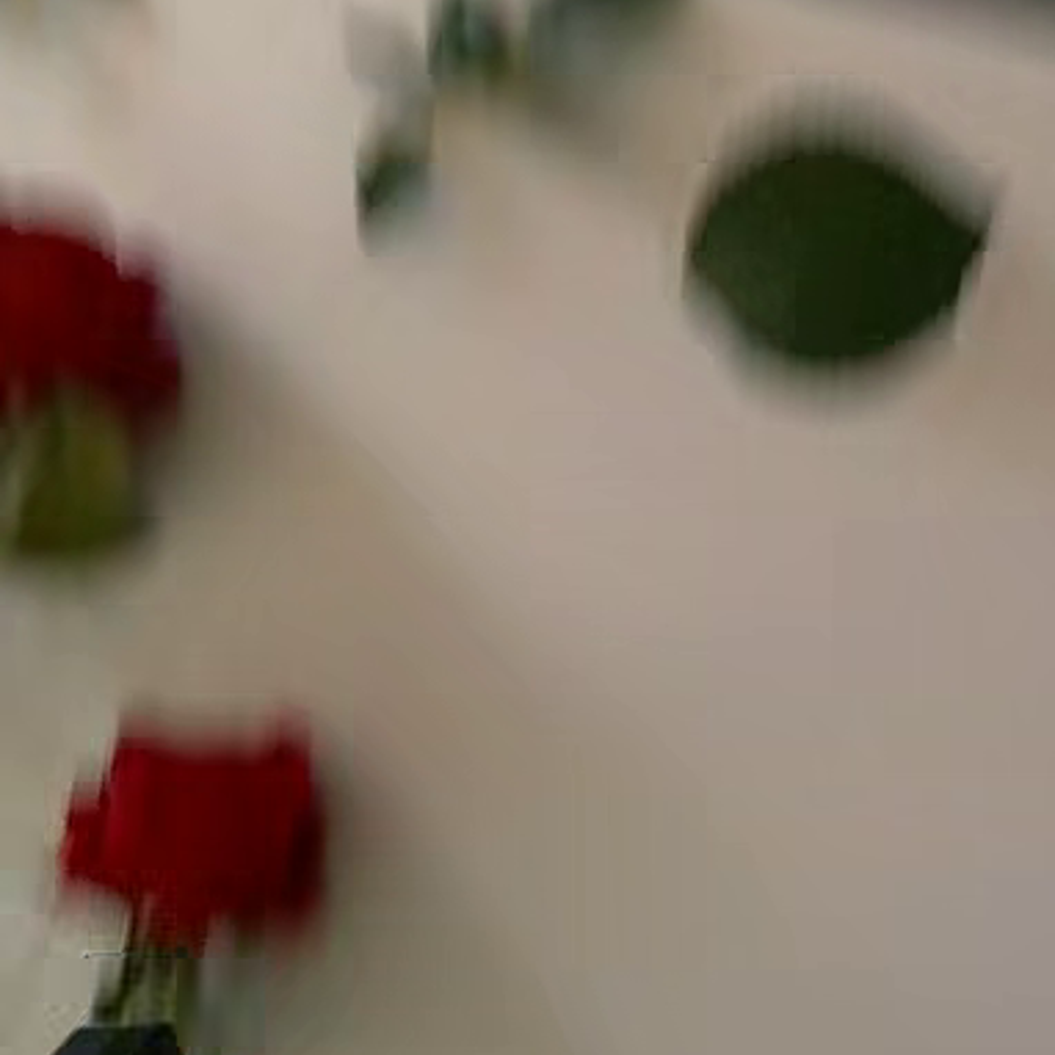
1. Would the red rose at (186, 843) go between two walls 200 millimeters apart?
Yep
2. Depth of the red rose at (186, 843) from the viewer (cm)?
The depth is 33.0 centimeters.
